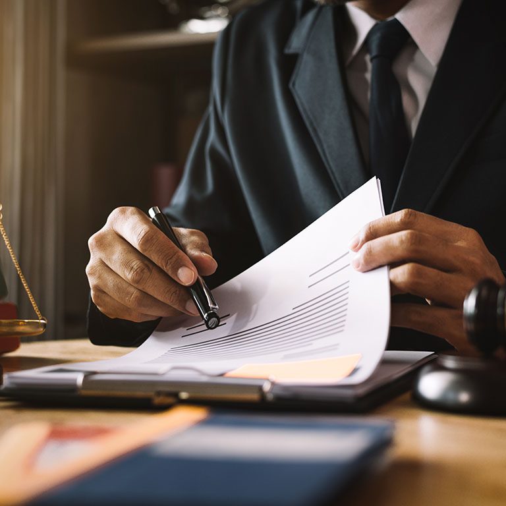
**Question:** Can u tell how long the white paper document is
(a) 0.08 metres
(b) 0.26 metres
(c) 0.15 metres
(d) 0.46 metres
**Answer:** (b) 0.26 metres

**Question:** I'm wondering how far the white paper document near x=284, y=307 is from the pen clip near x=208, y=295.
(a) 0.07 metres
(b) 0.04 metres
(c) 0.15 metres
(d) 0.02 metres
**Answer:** (a) 0.07 metres

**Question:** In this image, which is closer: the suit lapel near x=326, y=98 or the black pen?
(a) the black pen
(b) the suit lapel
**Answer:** (a) the black pen

